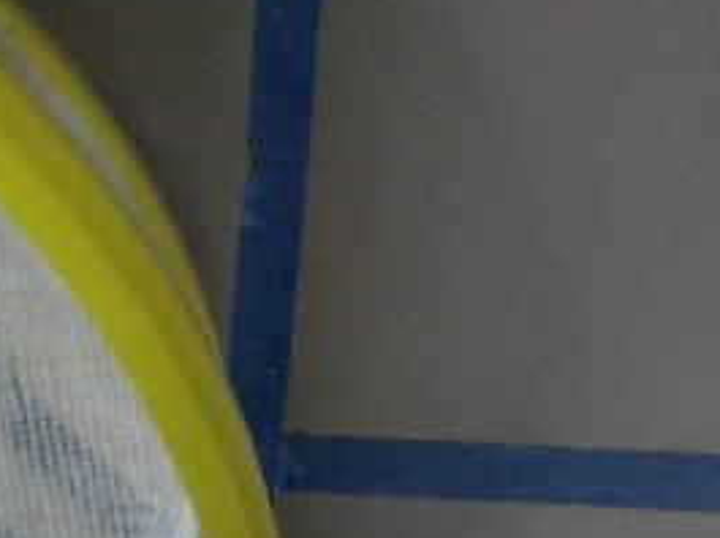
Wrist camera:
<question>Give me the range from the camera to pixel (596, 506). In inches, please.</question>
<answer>Around 8.6 in.</answer>
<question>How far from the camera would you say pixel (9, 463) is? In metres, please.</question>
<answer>Its depth is about 0.159 m.</answer>
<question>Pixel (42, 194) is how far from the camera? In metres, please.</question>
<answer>Approximately 0.117 m.</answer>
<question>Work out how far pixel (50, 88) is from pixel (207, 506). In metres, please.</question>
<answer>Best guess: 0.047 m.</answer>
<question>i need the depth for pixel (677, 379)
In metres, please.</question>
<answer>It's about 0.216 m away.</answer>
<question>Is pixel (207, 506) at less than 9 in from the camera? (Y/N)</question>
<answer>Y</answer>
